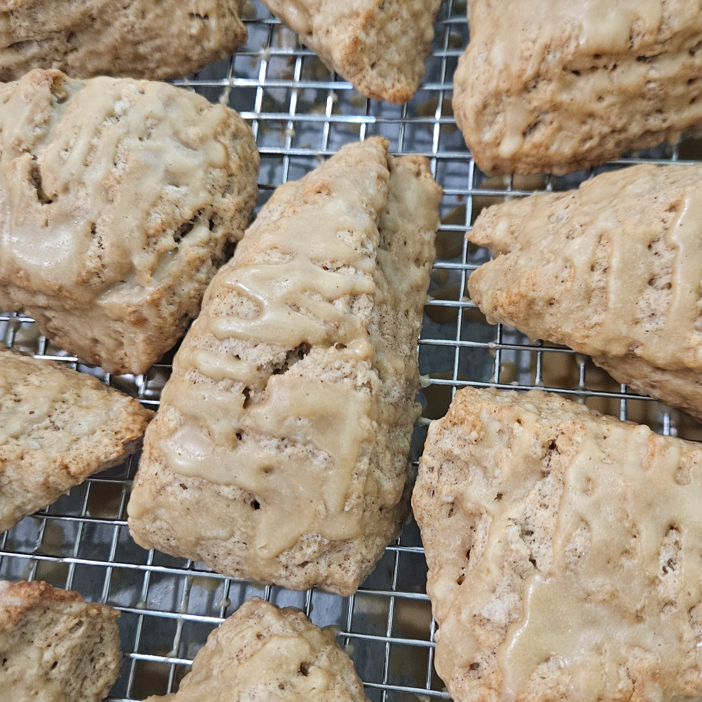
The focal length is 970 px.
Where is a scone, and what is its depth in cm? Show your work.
Position in the image: (300, 383)
Opposite edges: (233, 572), (384, 140)
Size in the image = √((384 − 233)² + (572 − 140)²) = 458 px
True size ≈ 10.8 cm
Depth = focal length × true size ÷ size in the image = 970 × 10.8 ÷ 458 = 22.9 cm
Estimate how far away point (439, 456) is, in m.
0.229
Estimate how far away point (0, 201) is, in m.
0.248
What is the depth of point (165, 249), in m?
0.247
